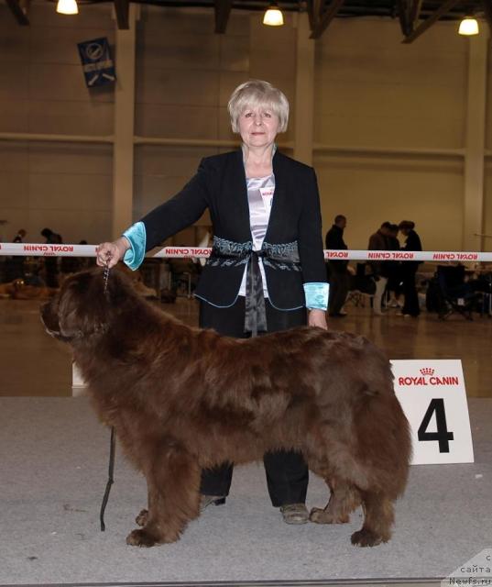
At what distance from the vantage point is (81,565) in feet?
9.85

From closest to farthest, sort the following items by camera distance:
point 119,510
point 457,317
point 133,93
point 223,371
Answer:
point 223,371 < point 119,510 < point 457,317 < point 133,93

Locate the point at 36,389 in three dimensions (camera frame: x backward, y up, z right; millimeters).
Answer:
(-6922, -824, -1807)

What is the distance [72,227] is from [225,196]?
17247 millimetres

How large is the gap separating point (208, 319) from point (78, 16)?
57.8 ft

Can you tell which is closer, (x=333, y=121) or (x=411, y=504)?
(x=411, y=504)

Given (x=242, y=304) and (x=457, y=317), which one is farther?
(x=457, y=317)

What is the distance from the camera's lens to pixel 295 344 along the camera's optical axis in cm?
312

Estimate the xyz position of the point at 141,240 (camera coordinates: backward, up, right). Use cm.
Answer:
(-339, 22, -44)

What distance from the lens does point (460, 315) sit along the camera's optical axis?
15.3 meters

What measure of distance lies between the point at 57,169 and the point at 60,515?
17239 millimetres

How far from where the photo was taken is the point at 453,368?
4793mm

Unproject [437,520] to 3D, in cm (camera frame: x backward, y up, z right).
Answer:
(-364, -103, 87)

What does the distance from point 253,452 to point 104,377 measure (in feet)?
2.15

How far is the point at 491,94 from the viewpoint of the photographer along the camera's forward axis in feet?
67.7

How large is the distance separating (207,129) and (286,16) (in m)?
3.37

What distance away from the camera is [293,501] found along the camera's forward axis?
12.0ft

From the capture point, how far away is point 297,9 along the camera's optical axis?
19484mm

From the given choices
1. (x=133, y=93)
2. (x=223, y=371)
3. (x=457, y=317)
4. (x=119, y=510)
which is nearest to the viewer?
(x=223, y=371)

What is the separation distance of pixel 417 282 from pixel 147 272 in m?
5.72

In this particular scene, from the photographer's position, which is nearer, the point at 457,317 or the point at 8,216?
the point at 457,317

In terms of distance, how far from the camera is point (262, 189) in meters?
3.53

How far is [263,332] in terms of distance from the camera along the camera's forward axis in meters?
3.59
